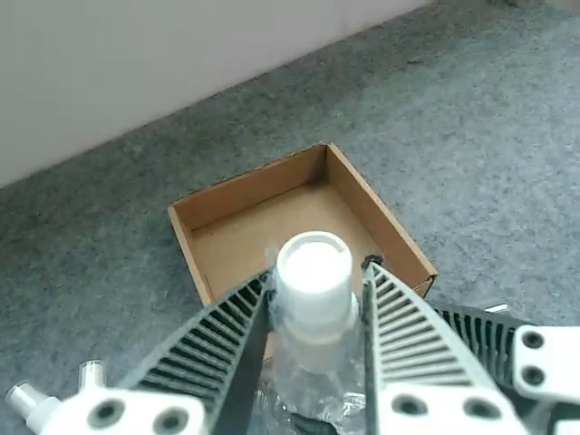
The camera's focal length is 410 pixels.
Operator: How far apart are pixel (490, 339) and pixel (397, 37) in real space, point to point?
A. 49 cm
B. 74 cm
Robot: A
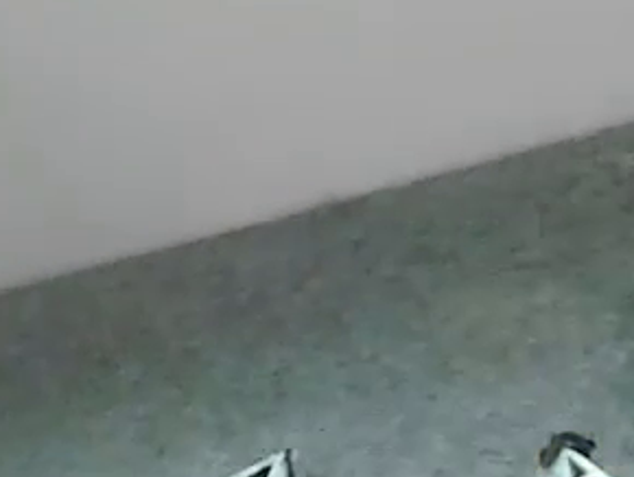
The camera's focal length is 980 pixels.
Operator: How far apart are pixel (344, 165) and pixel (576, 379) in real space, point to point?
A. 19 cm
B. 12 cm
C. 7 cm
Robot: A
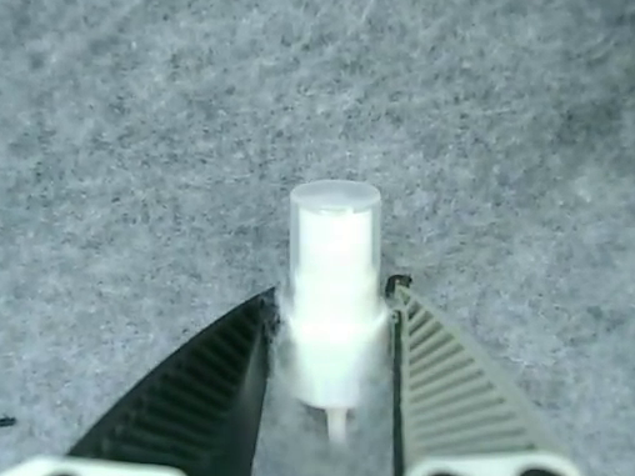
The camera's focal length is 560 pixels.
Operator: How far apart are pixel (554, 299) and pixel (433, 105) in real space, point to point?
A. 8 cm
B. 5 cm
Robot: B
